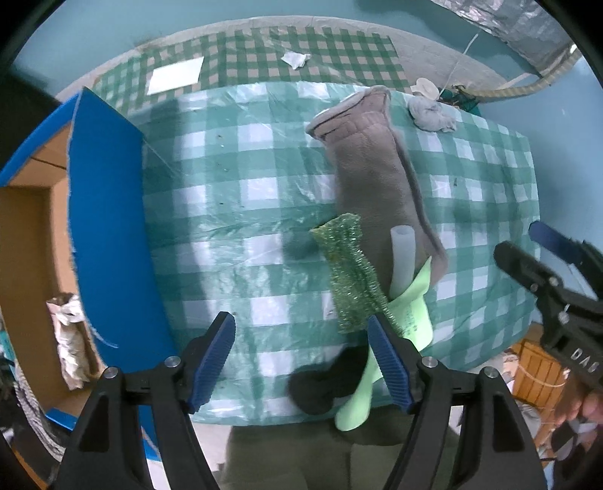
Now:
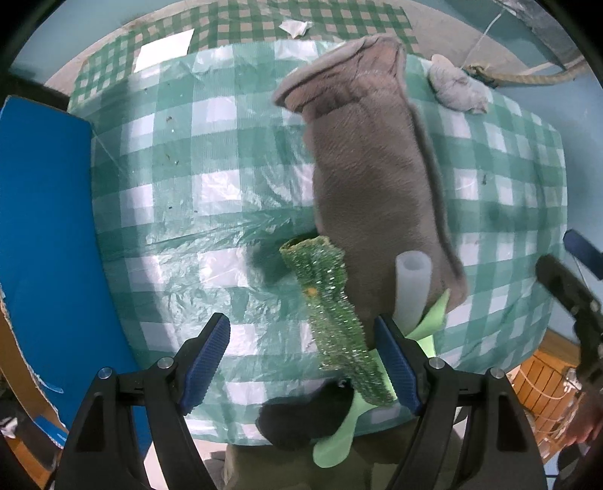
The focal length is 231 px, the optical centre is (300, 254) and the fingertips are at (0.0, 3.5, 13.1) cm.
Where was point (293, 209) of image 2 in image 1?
[316, 206]
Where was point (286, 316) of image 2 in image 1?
[311, 288]
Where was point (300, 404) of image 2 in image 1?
[322, 371]
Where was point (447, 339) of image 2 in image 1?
[439, 311]
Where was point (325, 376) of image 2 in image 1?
[343, 342]
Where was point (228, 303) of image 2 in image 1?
[266, 278]
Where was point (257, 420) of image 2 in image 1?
[284, 391]
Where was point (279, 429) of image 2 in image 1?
[305, 395]
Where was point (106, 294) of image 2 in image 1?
[152, 277]
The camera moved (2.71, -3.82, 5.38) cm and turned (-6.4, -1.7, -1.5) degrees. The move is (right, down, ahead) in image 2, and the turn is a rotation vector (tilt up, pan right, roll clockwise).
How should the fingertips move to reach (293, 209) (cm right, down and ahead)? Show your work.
In image 1: (316, 206)
Lens distortion: small
With the camera's turn undone = (316, 206) rotated by (6.4, 1.7, 1.5) degrees = (325, 179)
Parallax in x = 325 - 293 = 32 px
Pixels from centre = 325 - 300 = 25 px
Depth = (focal length * move right - pixels from centre * move ahead) / parallax = (231 * 2.71 - 25 * 5.38) / 32 = (626.01 - 134.5) / 32 = 491.51 / 32 = 15.4 cm
Right of the camera = (x - centre x) * depth / focal length = (293 - 300) * 15.4 / 231 = -0.5 cm
Down from the camera = (y - centre y) * depth / focal length = (209 - 254) * 15.4 / 231 = -3.0 cm
Offset = (right, down, depth) - fingertips = (-0.5, -3.0, 15.4) - (0.0, 3.5, 13.1) = (-0.5, -6.5, 2.3) cm
Would the fingertips close on that exact spot? no
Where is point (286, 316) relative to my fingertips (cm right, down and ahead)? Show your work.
In image 1: (311, 288)
Lens distortion: small
With the camera's turn undone = (311, 288) rotated by (6.4, 1.7, 1.5) degrees = (317, 262)
Parallax in y = 262 - 316 = -54 px
Pixels from centre = 262 - 254 = 8 px
Depth = (focal length * move down - pixels from centre * move ahead) / parallax = (231 * (-3.82) - 8 * 5.38) / (-54) = (-882.42 - 43.04) / (-54) = -925.46 / (-54) = 17.1 cm
Right of the camera ~ -1.1 cm
Down from the camera ~ 4.8 cm
Offset = (right, down, depth) - fingertips = (-1.1, 4.8, 17.1) - (0.0, 3.5, 13.1) = (-1.1, 1.3, 4.0) cm
Would the fingertips close on that exact spot? no
